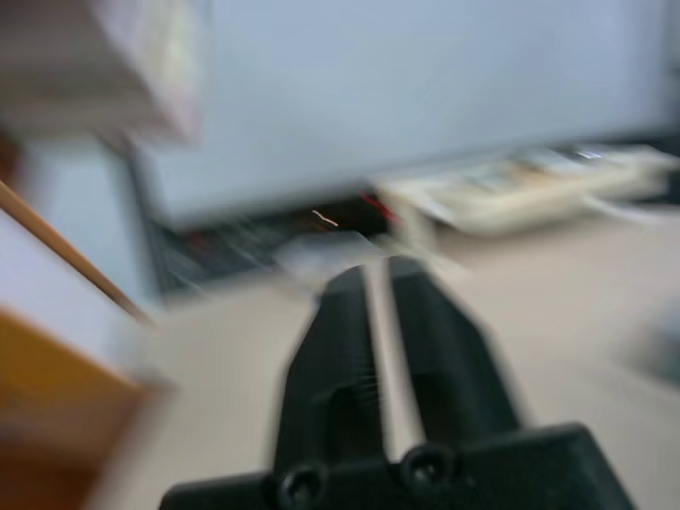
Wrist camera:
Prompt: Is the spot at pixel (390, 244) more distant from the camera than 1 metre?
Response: No.

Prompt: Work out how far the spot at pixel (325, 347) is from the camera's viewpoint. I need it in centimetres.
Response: 8.2 centimetres.

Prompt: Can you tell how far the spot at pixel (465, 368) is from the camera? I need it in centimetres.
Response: 7.0 centimetres.

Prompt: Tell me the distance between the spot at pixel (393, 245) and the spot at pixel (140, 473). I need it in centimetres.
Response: 48.4 centimetres.

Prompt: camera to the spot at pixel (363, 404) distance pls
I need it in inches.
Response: 2.9 inches.

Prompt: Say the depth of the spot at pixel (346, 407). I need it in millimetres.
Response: 74 millimetres.

